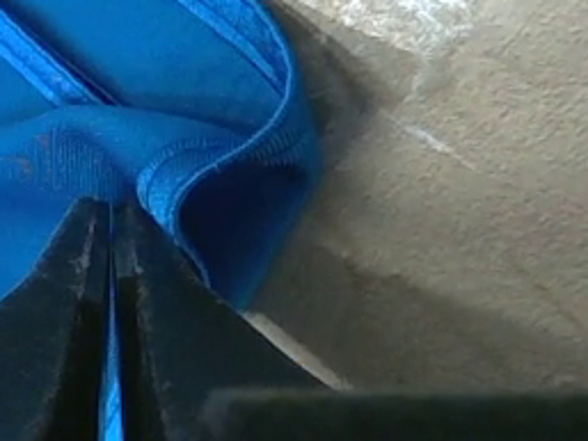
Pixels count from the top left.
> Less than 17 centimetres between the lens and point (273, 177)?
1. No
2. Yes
2.
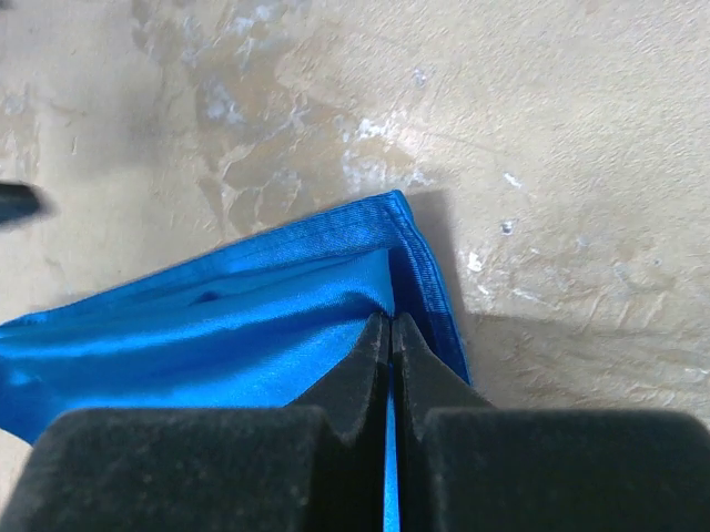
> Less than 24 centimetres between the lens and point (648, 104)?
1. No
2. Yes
2.
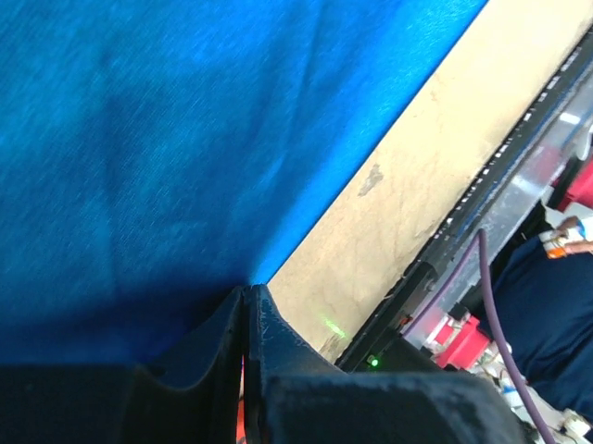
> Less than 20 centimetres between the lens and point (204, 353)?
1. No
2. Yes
2.
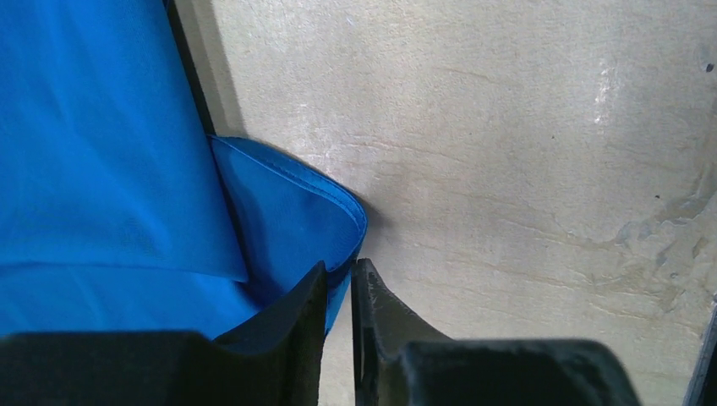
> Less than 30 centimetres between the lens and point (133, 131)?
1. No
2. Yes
2.
